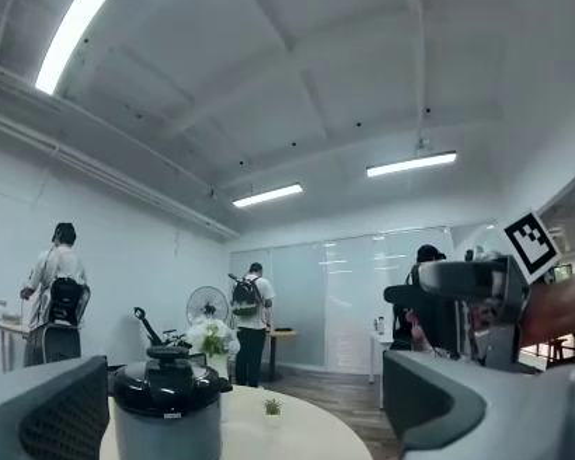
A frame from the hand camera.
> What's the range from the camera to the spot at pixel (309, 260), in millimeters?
That's 4167 millimeters.
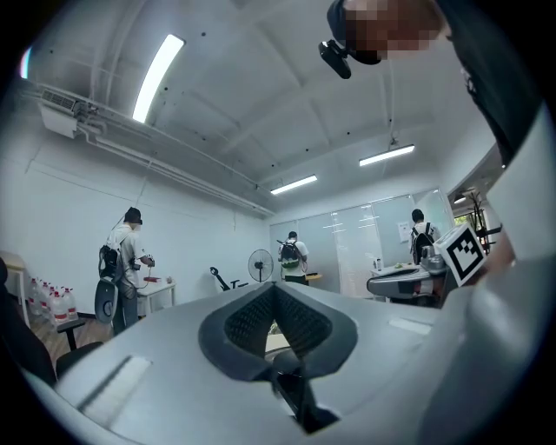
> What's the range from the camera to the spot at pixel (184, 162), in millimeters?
That's 2636 millimeters.
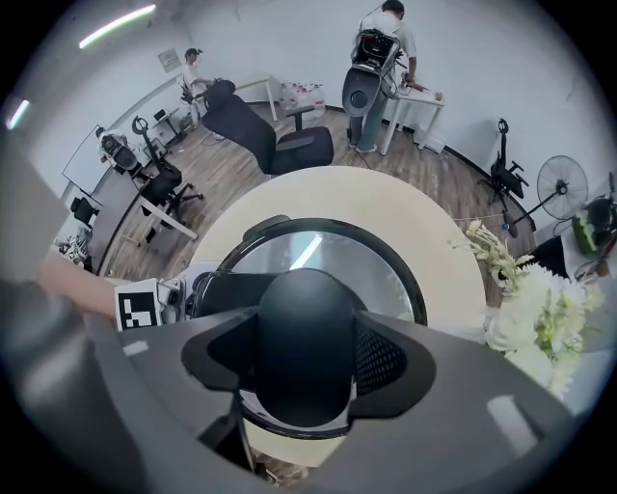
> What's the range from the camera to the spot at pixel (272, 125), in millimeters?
That's 2081 millimeters.
